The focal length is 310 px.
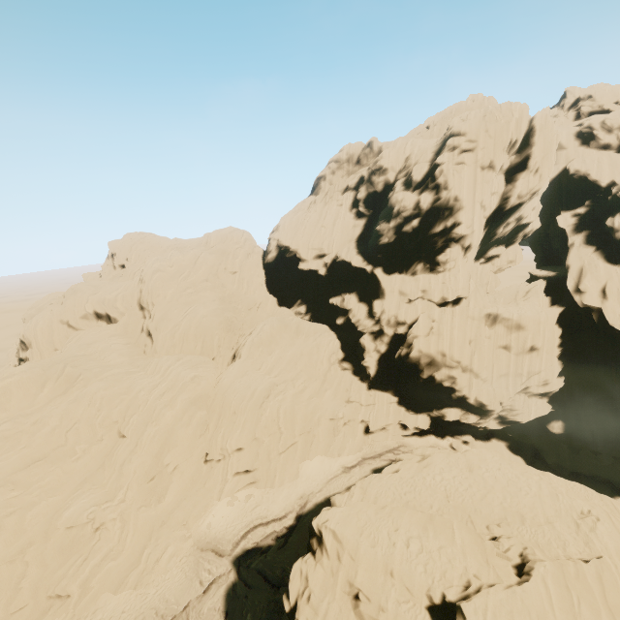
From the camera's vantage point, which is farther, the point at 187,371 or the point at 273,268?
the point at 273,268

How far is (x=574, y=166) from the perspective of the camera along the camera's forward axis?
4497 cm

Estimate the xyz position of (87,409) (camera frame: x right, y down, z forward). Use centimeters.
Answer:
(-2184, 975, 3045)

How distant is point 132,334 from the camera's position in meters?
45.3

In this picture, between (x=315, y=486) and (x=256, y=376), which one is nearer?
(x=315, y=486)

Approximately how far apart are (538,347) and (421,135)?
38.2 m

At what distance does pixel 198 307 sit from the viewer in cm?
4428

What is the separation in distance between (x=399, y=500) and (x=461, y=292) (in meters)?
23.5

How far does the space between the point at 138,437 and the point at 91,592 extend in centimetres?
1145

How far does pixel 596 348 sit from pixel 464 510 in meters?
26.9

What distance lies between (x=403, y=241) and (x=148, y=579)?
42.6 meters

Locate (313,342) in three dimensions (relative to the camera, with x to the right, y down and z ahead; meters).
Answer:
(0.48, 4.63, 44.22)

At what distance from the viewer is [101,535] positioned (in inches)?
1041

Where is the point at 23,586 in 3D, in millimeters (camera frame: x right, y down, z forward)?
(-21513, 20785, 23297)

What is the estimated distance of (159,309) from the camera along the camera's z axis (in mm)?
43594

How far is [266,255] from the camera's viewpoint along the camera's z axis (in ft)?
182

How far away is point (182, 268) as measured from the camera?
50156 mm

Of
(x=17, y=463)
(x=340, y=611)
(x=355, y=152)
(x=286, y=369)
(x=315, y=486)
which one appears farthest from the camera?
(x=355, y=152)

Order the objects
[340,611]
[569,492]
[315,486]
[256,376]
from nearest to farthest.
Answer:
[340,611]
[569,492]
[315,486]
[256,376]

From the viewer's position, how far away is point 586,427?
3466 cm

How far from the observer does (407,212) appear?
38.1 metres

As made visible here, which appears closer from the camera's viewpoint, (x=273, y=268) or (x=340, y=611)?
(x=340, y=611)

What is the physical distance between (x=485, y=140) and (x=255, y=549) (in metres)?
46.9
